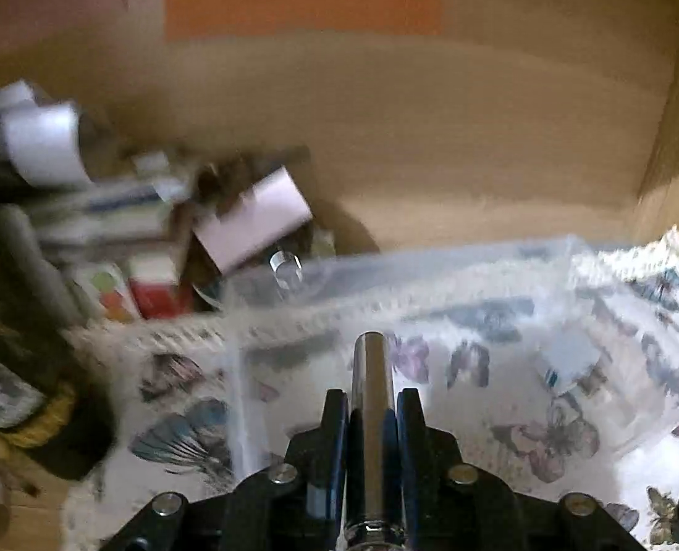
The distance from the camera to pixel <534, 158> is 0.33 m.
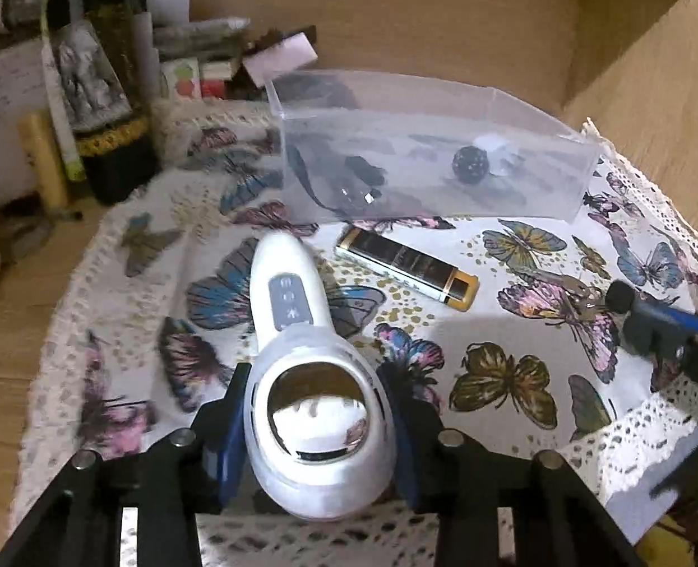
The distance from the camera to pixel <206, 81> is 0.26 m.
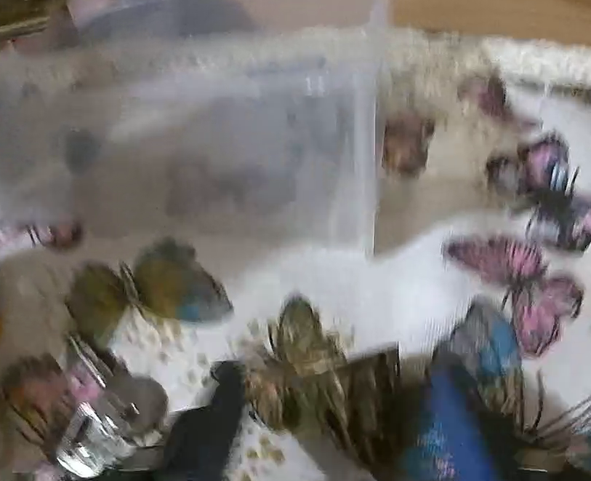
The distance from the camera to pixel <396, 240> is 0.17 m.
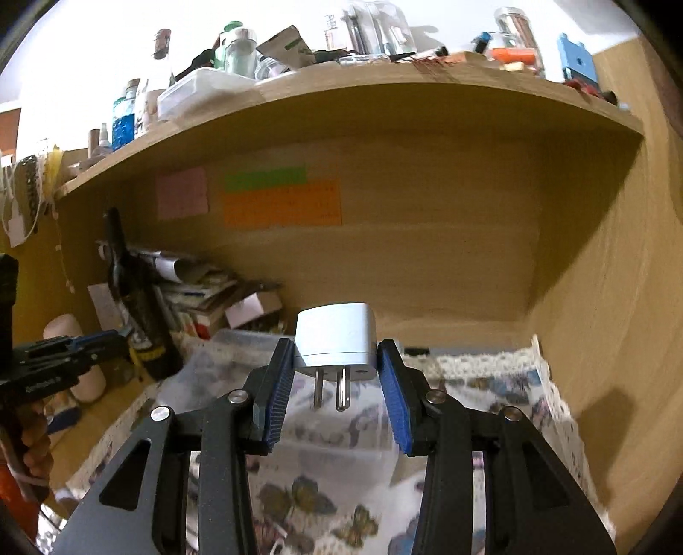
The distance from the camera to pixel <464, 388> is 0.31 m.
